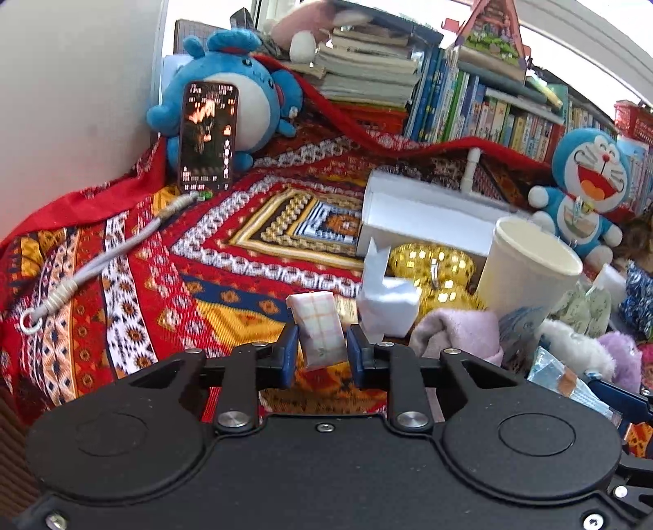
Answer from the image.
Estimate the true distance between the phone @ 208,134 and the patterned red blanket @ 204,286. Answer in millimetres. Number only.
251

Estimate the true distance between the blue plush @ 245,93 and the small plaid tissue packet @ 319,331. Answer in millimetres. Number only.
407

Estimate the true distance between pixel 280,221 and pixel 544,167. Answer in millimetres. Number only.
525

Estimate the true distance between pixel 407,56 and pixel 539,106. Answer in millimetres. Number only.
314

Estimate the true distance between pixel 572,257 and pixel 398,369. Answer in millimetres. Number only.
192

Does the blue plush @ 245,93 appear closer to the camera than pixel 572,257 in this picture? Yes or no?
no

